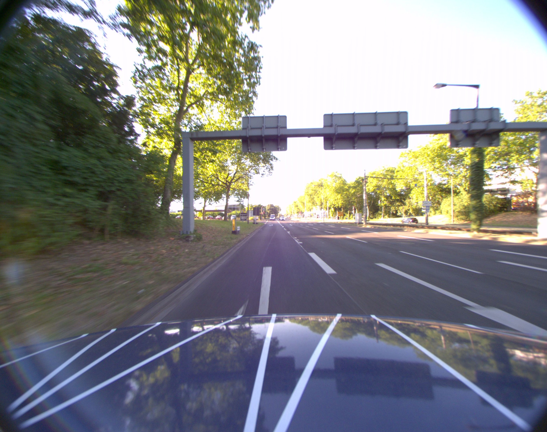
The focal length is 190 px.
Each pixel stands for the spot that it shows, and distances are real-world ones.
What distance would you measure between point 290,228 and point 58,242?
19.5 metres

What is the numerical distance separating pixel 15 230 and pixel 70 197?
256 centimetres

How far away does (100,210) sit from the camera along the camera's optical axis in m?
5.68

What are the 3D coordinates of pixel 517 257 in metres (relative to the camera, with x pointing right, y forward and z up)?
(8.08, 6.38, -1.30)

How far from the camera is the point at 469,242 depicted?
9591mm

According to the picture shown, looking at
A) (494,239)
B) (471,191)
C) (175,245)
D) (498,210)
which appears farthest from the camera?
(498,210)

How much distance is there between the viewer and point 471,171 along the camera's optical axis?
1289 centimetres

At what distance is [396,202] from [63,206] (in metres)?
78.2

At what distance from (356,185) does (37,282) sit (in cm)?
8497

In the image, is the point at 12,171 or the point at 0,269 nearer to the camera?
the point at 0,269

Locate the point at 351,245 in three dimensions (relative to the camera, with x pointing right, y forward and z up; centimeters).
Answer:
(387, 967, -137)

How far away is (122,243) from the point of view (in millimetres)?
7082

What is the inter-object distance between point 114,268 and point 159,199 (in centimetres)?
594

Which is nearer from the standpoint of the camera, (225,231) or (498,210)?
(225,231)

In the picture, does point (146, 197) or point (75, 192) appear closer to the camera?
point (75, 192)

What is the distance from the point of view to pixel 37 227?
13.7ft

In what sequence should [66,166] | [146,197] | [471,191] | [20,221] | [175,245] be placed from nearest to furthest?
[20,221] → [66,166] → [146,197] → [175,245] → [471,191]

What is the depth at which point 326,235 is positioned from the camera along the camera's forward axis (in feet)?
49.0

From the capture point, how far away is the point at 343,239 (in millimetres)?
12163

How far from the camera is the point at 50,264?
451 cm

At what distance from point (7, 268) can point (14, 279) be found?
0.37 meters

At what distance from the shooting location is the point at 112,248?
646cm

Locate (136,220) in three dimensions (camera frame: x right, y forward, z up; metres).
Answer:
(-5.54, 7.70, -0.08)
